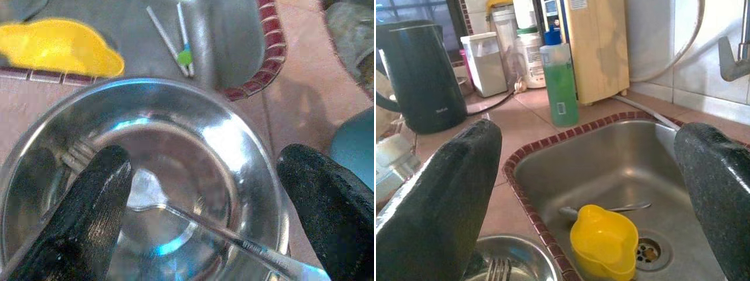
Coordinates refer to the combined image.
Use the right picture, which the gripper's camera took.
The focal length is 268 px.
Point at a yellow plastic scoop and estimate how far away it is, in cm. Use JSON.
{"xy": [606, 241], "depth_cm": 43.8}
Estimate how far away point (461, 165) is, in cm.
6.7
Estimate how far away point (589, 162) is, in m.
0.582
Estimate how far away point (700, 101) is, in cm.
54.4
